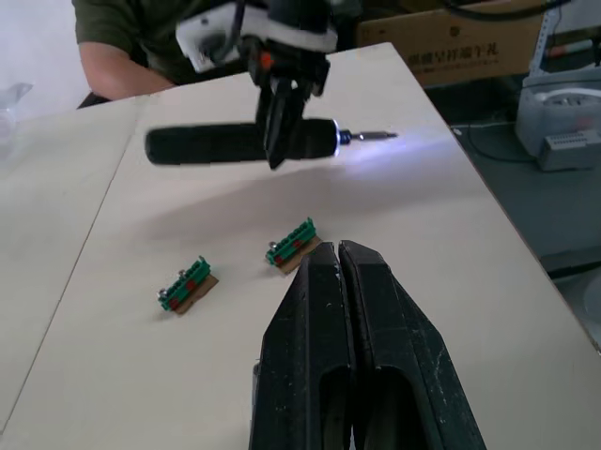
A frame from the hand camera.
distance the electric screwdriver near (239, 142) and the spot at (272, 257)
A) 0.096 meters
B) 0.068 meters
A)
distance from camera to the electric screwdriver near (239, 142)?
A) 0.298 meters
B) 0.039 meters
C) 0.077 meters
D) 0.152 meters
A)
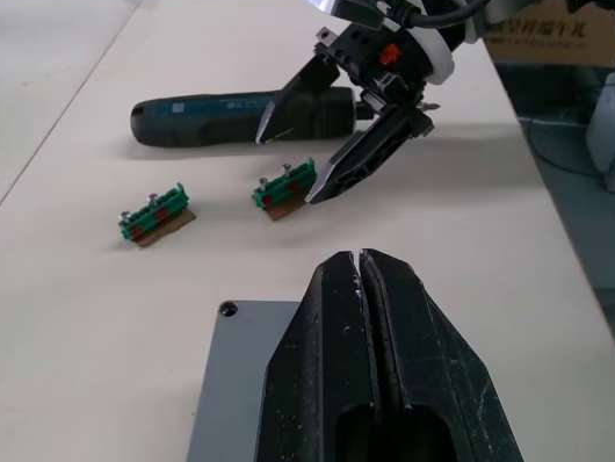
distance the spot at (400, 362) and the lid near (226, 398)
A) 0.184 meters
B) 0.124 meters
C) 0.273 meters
B)
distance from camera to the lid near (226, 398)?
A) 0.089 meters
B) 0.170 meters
B)
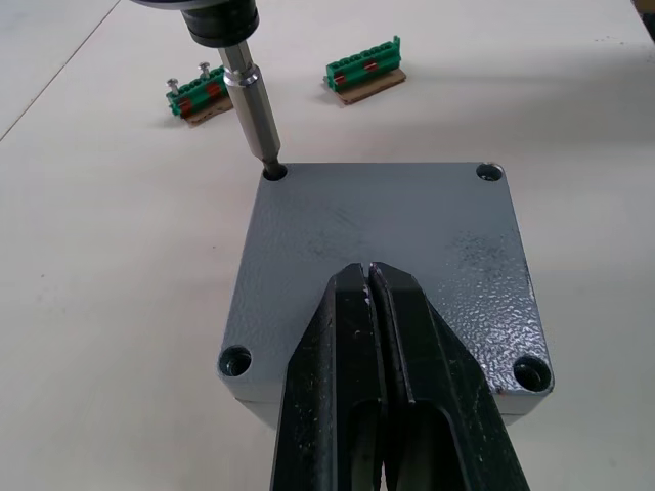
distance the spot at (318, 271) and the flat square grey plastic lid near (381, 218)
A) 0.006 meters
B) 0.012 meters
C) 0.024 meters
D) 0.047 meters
C)
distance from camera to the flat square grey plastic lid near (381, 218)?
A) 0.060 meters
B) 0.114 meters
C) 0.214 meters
B)
